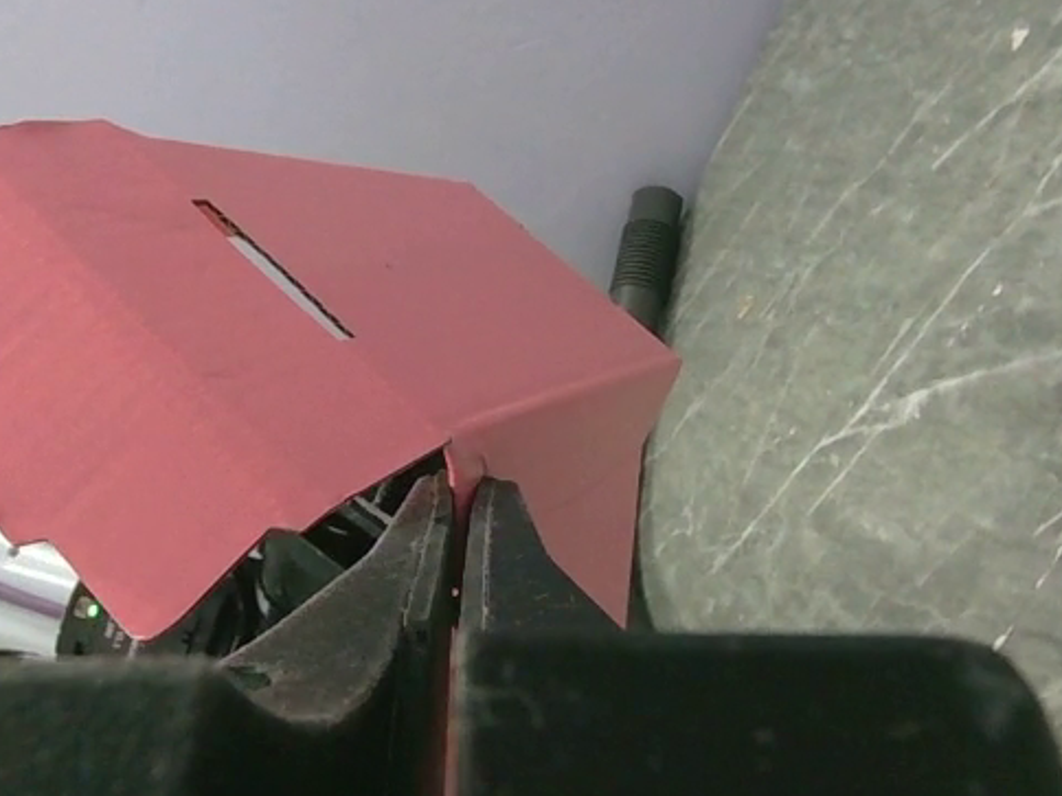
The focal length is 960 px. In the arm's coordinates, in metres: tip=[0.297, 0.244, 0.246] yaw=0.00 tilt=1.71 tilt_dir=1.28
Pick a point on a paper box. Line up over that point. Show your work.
Paper box: at (88, 391)
Going straight down, the gripper lands at: (474, 496)
Gap right in the picture ~ -0.006 m
Gap up in the picture ~ 0.000 m
Picture right, in the arm's axes = (cos(yaw), sin(yaw)) = (cos(0.00), sin(0.00)) = (1.000, 0.000)
Picture up, in the arm's axes = (-sin(yaw), cos(yaw)) = (0.000, 1.000)
Move = gap right * picture right + gap up * picture up = -0.006 * (1.000, 0.000) + 0.000 * (0.000, 1.000) = (-0.006, 0.000) m
Target = tip + move = (0.297, 0.244) + (-0.006, 0.000) = (0.291, 0.244) m
Distance to move = sqrt((-0.006)**2 + 0.000**2) = 0.006 m
Lined up already (within 0.02 m)? 0.006 < 0.02, so yes
